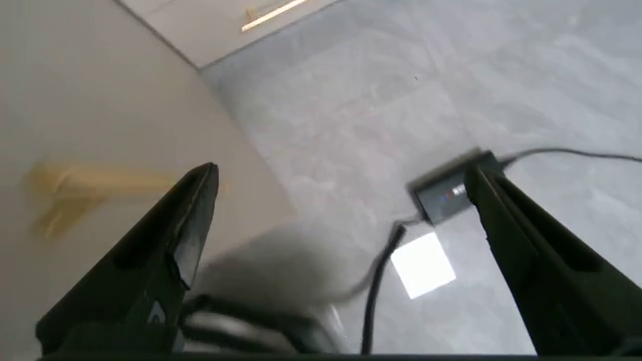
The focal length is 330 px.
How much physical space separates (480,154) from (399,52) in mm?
313

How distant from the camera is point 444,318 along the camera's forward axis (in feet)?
2.60

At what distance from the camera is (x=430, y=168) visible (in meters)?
0.79

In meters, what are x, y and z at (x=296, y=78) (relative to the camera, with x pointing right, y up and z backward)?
(-0.056, 0.240, -0.787)

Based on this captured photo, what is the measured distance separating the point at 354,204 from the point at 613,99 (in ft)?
2.18

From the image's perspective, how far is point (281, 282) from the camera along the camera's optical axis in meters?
0.79

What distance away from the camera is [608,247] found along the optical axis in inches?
30.92

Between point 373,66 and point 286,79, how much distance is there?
0.690 ft

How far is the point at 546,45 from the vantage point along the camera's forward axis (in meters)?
0.78

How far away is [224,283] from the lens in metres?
0.79

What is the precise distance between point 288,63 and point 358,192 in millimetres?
349

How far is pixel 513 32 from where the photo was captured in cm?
78.5

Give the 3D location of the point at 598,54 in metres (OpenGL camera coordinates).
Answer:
(0.661, 0.296, -0.781)

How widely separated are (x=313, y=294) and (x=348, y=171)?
0.31 metres

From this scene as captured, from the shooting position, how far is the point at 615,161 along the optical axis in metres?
0.76

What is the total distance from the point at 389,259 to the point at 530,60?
0.58 meters

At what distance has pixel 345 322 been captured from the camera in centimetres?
80.0

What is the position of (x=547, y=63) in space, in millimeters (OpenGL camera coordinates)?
(542, 276, -784)
